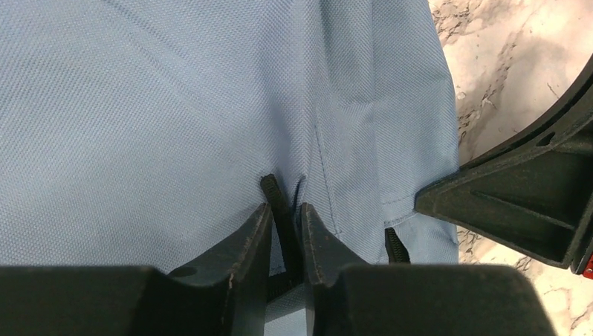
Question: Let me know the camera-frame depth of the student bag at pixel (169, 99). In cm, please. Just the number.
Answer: 14.5

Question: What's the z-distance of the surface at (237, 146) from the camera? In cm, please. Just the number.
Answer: 15.8

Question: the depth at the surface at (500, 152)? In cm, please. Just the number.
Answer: 17.9

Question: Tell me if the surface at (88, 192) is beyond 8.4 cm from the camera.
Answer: yes

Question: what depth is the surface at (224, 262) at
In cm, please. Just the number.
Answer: 8.0

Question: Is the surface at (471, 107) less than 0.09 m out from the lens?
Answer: no

